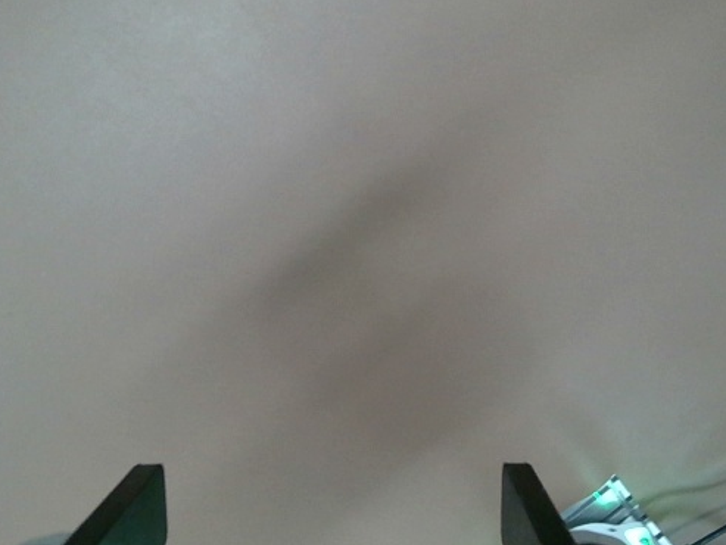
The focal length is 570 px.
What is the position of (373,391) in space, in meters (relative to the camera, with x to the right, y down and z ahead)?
(0.010, 0.116, 0.565)

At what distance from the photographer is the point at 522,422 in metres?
0.602

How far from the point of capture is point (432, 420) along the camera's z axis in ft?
1.917

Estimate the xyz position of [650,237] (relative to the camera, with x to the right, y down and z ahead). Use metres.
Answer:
(0.289, -0.035, 0.566)

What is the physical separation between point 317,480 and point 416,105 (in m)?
0.379

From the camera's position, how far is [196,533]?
0.578m

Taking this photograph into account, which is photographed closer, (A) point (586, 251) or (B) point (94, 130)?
(B) point (94, 130)

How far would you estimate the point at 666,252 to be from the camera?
1.884ft

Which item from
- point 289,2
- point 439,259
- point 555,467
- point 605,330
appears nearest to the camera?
point 289,2

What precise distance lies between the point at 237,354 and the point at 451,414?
0.224m

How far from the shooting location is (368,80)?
0.479 meters

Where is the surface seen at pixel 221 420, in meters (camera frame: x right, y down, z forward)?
(-0.135, 0.141, 0.549)

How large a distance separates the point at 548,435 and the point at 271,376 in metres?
0.303

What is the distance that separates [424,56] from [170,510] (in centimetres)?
48.9

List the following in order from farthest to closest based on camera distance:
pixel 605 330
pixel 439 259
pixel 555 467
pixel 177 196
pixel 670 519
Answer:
pixel 670 519 > pixel 555 467 > pixel 605 330 > pixel 439 259 > pixel 177 196

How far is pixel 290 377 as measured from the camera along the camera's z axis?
0.547m

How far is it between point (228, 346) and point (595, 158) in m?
0.386

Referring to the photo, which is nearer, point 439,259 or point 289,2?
point 289,2

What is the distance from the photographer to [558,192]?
0.537m

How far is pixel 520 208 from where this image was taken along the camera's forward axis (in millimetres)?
535

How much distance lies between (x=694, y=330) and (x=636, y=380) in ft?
0.267

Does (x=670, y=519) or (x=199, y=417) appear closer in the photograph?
(x=199, y=417)

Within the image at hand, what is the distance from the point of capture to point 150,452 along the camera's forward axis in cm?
54.7
